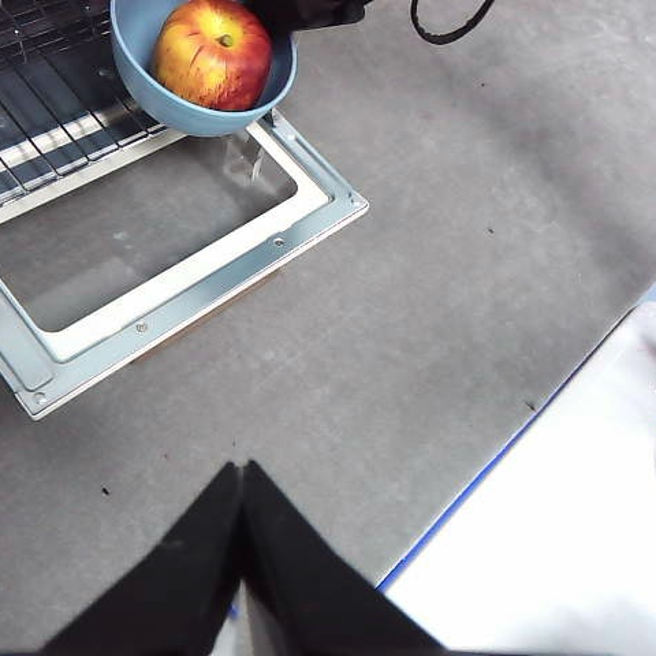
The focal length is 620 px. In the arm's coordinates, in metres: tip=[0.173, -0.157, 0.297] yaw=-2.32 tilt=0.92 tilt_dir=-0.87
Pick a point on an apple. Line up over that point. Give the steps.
Apple: at (213, 52)
Spot straight below the gripper: (170, 632)
Error right in the image ≈ 0.002 m
Error up in the image ≈ 0.325 m
Image right, in the arm's axes = (cos(yaw), sin(yaw)) = (cos(-2.32), sin(-2.32)) = (-0.681, -0.732)
Image up, in the arm's axes = (-sin(yaw), cos(yaw)) = (0.732, -0.681)
Move = error right × image right + error up × image up = 0.002 × (-0.681, -0.732) + 0.325 × (0.732, -0.681) = (0.237, -0.223) m
Target = tip + move = (0.173, -0.157) + (0.237, -0.223) = (0.410, -0.380) m
Length of the move = √(0.237² + (-0.223)²) = 0.325 m
Lined up to begin with (within 0.02 m)? 0.325 ≥ 0.02, so no
